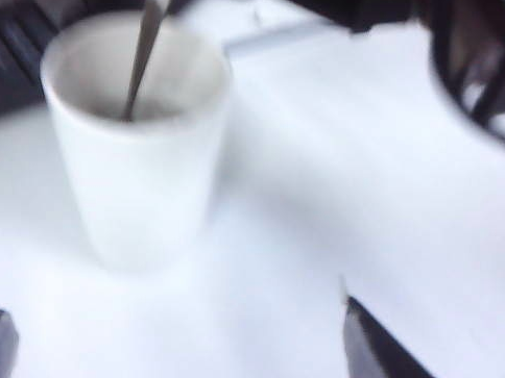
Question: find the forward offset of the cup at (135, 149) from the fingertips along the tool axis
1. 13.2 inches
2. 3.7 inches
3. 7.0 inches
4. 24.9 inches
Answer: 2.

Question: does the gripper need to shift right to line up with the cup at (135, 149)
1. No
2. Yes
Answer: 1.

